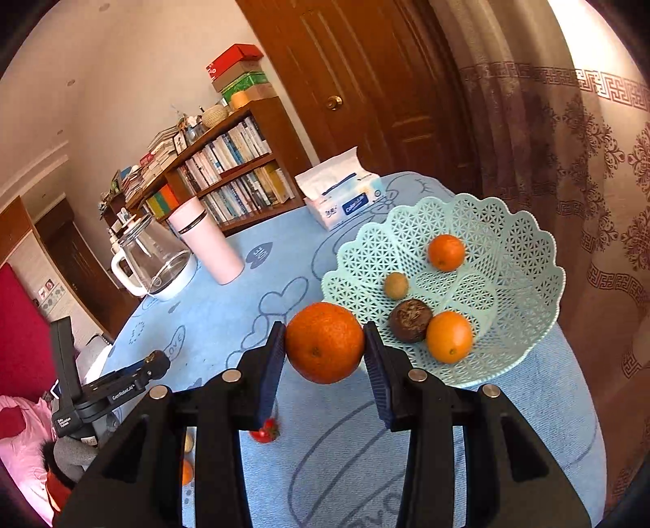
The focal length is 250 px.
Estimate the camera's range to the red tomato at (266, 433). 171 mm
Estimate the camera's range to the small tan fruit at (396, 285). 239 mm
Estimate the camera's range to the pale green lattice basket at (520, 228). 183 mm
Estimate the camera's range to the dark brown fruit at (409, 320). 199 mm
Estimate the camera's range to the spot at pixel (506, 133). 510 mm
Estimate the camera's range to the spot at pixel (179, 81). 1003 mm
